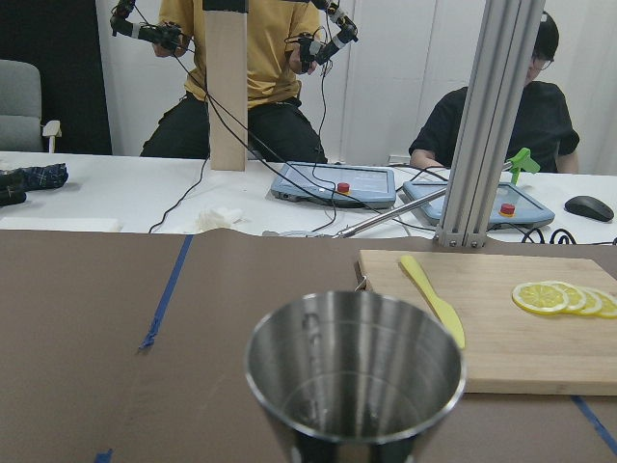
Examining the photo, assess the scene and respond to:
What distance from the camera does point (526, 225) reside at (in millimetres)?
988

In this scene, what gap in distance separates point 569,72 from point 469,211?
2.316 metres

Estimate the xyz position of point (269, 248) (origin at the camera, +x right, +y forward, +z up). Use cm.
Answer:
(-5.5, 62.8, -2.0)

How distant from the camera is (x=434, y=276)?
552 mm

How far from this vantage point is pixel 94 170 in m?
1.168

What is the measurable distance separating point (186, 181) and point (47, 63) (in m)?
1.462

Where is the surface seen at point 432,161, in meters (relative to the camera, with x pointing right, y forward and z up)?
(0.430, 1.564, 0.253)

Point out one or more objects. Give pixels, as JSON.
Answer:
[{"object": "jigger", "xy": [356, 381]}]

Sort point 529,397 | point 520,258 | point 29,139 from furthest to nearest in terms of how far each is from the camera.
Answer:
point 29,139
point 520,258
point 529,397

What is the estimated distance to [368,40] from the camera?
232.7cm

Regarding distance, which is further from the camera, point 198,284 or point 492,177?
point 492,177

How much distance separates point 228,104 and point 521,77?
2.560 ft

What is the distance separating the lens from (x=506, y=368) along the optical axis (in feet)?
1.354

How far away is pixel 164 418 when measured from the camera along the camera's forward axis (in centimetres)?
36.4

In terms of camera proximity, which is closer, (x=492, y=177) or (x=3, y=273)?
(x=3, y=273)

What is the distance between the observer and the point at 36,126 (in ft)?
6.808

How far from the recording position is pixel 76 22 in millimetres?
2031

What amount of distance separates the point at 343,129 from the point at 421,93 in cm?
46.9
